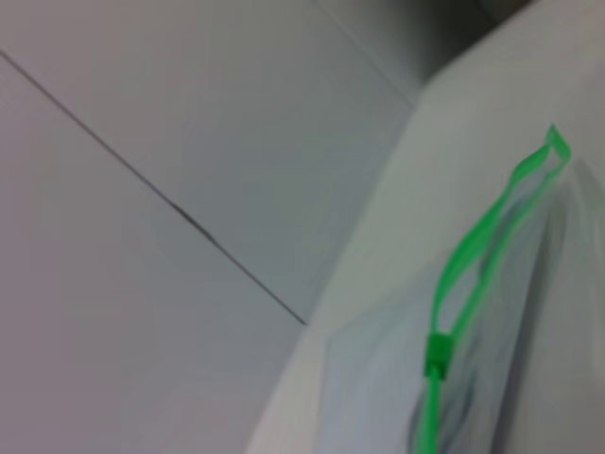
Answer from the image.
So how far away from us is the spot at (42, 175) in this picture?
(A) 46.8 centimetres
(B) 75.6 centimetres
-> A
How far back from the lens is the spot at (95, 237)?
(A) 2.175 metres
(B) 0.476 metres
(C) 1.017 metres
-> B
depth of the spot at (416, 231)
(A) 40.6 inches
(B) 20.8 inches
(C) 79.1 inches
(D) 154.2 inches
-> B
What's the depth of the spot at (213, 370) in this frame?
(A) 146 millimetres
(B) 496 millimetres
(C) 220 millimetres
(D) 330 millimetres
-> B
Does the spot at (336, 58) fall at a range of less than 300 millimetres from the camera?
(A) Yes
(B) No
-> B
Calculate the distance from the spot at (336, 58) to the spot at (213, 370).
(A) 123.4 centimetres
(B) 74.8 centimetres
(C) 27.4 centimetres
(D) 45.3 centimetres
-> D
